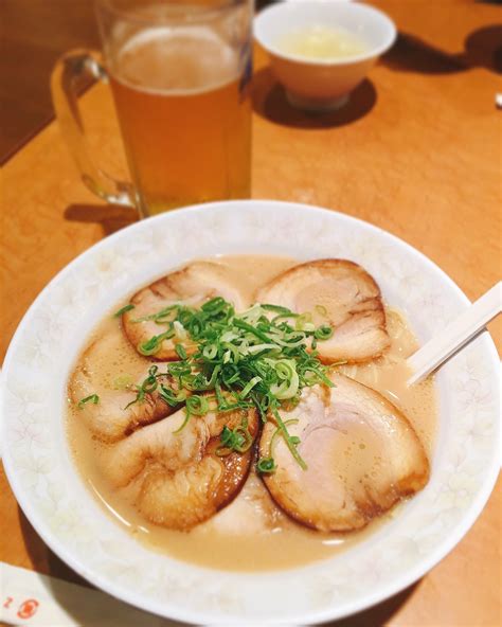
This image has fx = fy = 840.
Distance from the scallion garnish at <237, 366> to the ramen noodle soup at <254, 488>?
1: 18 mm
2: 57 mm
3: 10 mm
4: 32 mm

2

Quick one: depth of the glass mug handle at <74, 124>?
1: 298 mm
2: 824 mm
3: 496 mm

3

Quick one: how much further out is pixel <27, 258> than the chashu pork slice at <344, 457>?
1: 81 mm
2: 356 mm
3: 133 mm
4: 217 mm

3

From where this photo was taken, how far away is the scallion garnish at <237, 366>?
1: 116 mm
2: 396 mm
3: 263 mm
4: 175 mm

2

